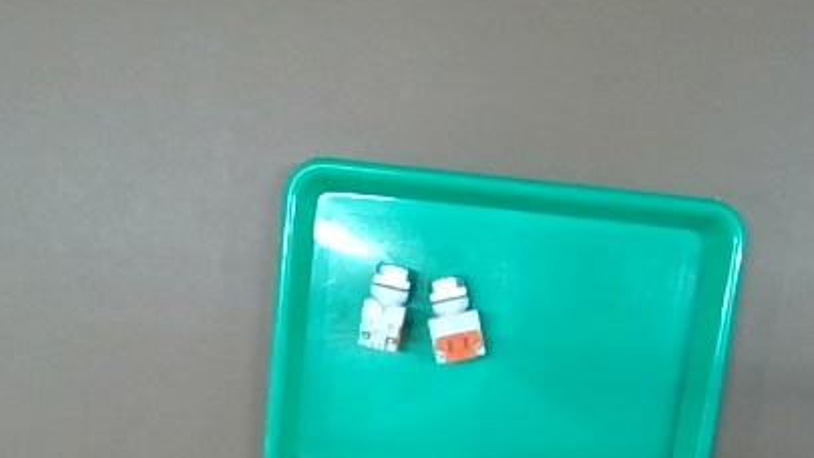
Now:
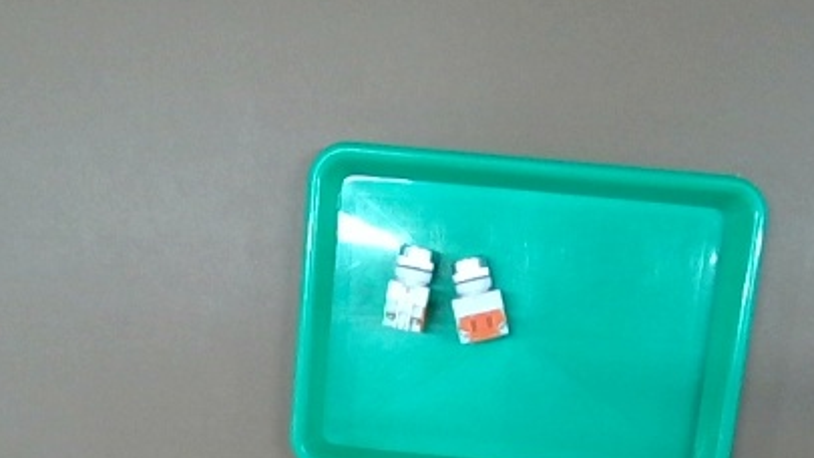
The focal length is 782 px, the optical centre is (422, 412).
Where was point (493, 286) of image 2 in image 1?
[470, 306]
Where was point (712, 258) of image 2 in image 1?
[691, 280]
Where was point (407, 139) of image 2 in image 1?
[385, 155]
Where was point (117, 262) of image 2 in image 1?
[88, 275]
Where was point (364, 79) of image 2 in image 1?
[342, 94]
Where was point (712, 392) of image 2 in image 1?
[689, 416]
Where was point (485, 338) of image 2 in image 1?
[461, 358]
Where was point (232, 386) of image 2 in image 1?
[204, 403]
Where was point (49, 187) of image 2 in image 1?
[18, 198]
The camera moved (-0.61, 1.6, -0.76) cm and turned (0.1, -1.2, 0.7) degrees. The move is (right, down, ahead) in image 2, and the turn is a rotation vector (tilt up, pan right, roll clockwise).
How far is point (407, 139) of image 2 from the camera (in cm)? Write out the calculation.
Same point in image 1: (385, 155)
Lens distortion: small
Corrected for the turn = (385, 155) rotated by (-0.1, 1.2, -0.7) degrees = (398, 157)
Parallax in y = 157 - 139 = 18 px
Pixels from centre = 157 - 412 = -255 px
Depth = (focal length * move down - pixels from centre * move ahead) / parallax = (782 * 1.6 - (-255) * (-0.76)) / 18 = (1251.2 - 193.8) / 18 = 1057.4 / 18 = 58.7 cm
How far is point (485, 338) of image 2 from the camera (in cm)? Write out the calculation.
Same point in image 1: (461, 358)
Lens distortion: small
Corrected for the turn = (461, 358) rotated by (-0.1, 1.2, -0.7) degrees = (477, 359)
Parallax in y = 359 - 338 = 21 px
Pixels from centre = 359 - 412 = -53 px
Depth = (focal length * move down - pixels from centre * move ahead) / parallax = (782 * 1.6 - (-53) * (-0.76)) / 21 = (1251.2 - 40.28) / 21 = 1210.92 / 21 = 57.7 cm
